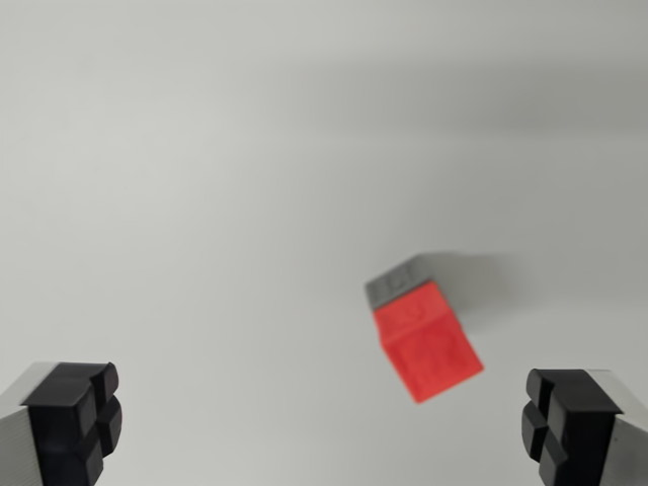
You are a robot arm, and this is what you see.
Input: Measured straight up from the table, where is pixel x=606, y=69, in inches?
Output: 0
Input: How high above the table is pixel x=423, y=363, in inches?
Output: 4
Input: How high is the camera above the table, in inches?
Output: 17
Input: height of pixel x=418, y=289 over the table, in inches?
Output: 2
